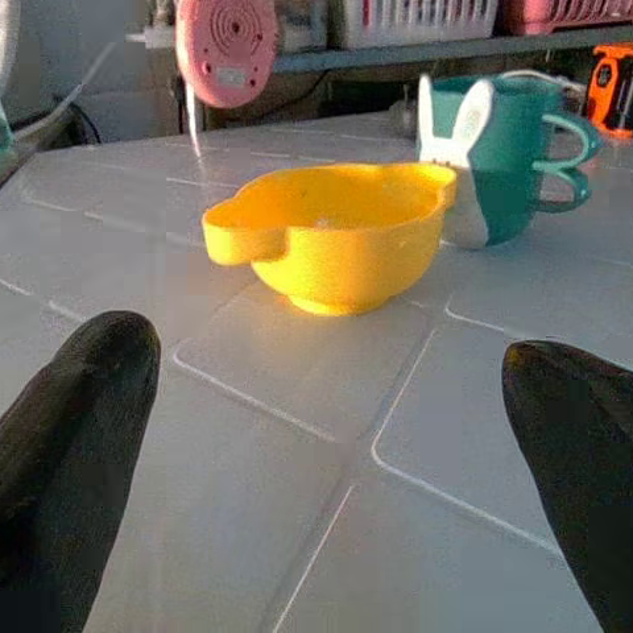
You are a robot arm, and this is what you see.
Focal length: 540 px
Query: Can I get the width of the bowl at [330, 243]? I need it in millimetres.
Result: Around 114 mm
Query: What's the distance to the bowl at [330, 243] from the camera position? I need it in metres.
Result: Around 0.236 m
